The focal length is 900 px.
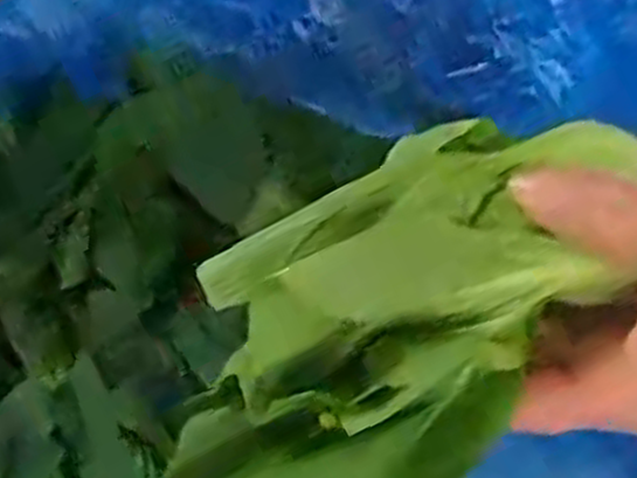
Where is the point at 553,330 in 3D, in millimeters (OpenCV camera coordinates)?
(71, 27, 270)

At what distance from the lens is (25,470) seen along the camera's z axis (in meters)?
0.504

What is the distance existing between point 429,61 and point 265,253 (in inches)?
11.25

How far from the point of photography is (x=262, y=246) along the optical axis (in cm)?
22.9

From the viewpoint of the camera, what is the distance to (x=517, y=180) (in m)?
0.251

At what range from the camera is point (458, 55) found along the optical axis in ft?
1.567

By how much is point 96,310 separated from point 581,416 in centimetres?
35.1

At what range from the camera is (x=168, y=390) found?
1.657ft

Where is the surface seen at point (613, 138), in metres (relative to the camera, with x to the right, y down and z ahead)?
(0.089, -0.030, 0.274)

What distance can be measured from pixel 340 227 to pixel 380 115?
26.2 cm

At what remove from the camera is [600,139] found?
27.3 centimetres

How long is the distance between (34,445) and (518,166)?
36.1cm

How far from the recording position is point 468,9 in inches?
19.30

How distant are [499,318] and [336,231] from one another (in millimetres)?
53

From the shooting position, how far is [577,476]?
30.1cm

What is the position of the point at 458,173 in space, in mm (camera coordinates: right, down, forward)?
(38, -18, 248)

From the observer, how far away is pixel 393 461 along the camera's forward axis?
0.244 meters
